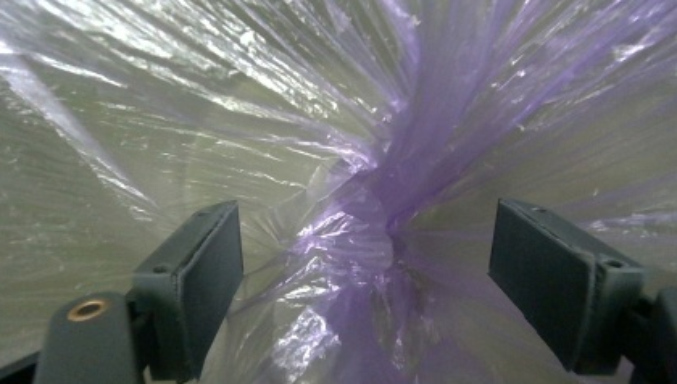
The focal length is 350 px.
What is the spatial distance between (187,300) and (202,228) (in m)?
0.020

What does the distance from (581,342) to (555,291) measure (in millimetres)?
11

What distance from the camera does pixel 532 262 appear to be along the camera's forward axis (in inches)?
3.23

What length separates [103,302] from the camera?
0.061m

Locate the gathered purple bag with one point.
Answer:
[374,233]

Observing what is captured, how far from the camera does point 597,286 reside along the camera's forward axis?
0.064 meters

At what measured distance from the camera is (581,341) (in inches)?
2.64

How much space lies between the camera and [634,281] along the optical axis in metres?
0.063

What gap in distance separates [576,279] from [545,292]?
11 millimetres

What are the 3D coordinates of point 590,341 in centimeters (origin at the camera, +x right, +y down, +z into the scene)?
(4.8, 2.8, 6.6)

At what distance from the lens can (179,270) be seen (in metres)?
0.065

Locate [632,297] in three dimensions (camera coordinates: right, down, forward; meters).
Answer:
(0.053, 0.019, 0.064)

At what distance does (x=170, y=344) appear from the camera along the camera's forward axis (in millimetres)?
65

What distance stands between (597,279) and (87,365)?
84 mm

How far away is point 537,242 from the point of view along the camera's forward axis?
0.264 ft
